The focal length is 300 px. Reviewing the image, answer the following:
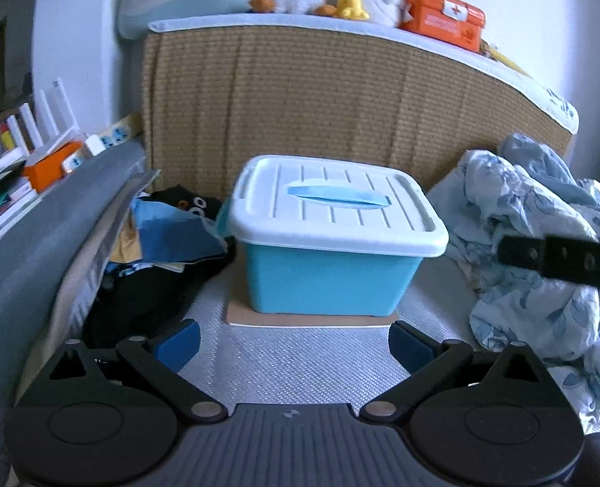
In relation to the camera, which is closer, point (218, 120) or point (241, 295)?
point (241, 295)

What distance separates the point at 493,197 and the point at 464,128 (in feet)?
0.848

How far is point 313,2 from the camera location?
0.477m

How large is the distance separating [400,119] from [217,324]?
1.673 feet

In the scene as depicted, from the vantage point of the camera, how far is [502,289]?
0.415 metres

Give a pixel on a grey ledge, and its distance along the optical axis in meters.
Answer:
(38, 242), 0.254 meters

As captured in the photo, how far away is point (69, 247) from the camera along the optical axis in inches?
12.38

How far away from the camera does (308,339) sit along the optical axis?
1.245 ft

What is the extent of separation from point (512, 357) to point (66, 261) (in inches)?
17.57

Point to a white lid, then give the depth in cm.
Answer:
[333,206], 35.8 cm

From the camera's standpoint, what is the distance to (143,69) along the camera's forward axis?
46.2 centimetres

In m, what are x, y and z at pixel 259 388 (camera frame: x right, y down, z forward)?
(-0.046, 0.167, 0.312)

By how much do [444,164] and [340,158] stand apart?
0.790ft

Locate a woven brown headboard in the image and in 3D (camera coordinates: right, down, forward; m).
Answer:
(338, 102), at (0.074, -0.274, 0.531)

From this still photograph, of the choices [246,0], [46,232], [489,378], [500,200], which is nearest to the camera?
[489,378]

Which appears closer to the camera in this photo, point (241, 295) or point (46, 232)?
point (46, 232)

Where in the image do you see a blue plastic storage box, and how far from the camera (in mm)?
(330, 282), 366 mm

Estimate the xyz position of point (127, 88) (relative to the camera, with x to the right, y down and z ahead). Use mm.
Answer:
(-426, -389, 576)

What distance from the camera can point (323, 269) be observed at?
349 millimetres

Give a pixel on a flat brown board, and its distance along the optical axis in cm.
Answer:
[309,320], 40.4 cm

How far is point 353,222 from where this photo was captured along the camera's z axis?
1.061ft

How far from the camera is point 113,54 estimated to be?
0.483 m
